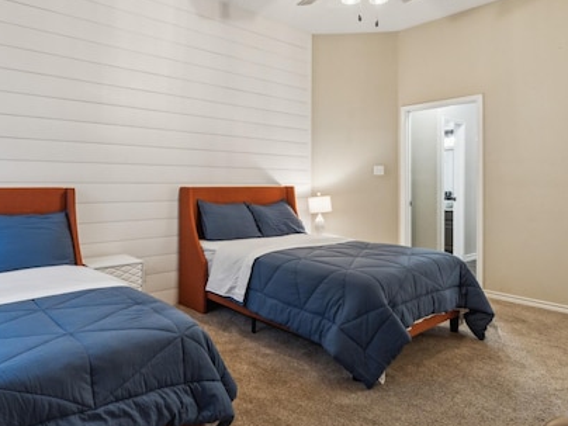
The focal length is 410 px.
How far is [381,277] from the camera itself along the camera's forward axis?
268cm

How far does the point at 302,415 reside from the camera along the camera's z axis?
2.24m

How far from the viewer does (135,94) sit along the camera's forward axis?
3.50 meters

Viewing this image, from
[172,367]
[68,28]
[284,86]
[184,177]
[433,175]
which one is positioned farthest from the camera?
[433,175]

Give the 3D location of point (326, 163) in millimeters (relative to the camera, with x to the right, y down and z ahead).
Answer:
(522, -647, 5382)

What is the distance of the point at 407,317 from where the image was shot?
276 centimetres

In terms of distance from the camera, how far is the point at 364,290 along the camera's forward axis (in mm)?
2542

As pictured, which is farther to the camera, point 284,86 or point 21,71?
point 284,86

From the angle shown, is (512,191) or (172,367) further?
(512,191)

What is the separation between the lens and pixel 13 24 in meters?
2.70

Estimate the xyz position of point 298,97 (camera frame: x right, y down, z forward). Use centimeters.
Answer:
(16, -145, 511)

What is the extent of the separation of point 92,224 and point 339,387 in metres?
2.24

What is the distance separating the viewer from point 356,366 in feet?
8.23

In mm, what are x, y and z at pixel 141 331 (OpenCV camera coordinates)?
(-569, 466, 1584)

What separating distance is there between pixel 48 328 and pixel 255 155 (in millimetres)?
3384

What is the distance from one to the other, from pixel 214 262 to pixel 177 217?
0.69m

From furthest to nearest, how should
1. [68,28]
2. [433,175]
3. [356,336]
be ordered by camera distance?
1. [433,175]
2. [68,28]
3. [356,336]

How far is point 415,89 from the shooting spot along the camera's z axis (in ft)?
16.9

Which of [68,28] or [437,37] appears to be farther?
[437,37]

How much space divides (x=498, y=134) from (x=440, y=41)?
4.15ft

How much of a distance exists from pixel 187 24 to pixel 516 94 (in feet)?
11.1

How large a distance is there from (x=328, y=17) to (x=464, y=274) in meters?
3.16

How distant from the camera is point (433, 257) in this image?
10.5 ft
